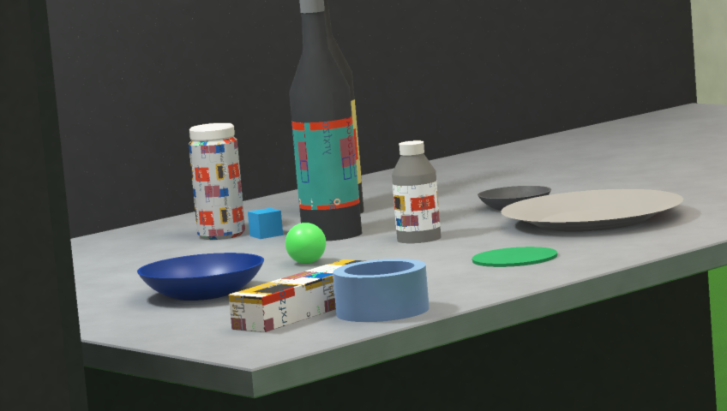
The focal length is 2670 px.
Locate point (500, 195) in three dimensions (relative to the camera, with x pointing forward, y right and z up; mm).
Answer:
(3481, 178, 13)

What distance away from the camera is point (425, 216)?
3.254m

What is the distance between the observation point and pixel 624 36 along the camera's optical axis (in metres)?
4.188

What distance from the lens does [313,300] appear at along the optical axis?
9.411 ft

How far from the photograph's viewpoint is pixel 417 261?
287.6 cm

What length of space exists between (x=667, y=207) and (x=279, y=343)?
27.88 inches

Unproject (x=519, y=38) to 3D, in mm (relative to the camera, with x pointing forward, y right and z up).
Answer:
(4034, 237, 253)

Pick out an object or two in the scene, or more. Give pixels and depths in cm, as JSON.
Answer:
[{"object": "ball", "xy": [305, 243], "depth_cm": 315.7}, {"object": "bowl", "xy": [511, 195], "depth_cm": 348.3}]

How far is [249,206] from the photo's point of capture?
364.2cm

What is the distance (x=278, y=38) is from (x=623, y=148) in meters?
0.545

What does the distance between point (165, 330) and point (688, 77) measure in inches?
64.71

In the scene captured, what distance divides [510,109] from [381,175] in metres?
0.308

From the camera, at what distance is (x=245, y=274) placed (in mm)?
2998

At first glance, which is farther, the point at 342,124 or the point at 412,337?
the point at 342,124

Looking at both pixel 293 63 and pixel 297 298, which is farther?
pixel 293 63

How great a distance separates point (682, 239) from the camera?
3.136 metres

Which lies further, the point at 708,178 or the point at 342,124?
the point at 708,178

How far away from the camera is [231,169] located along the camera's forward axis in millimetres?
3389
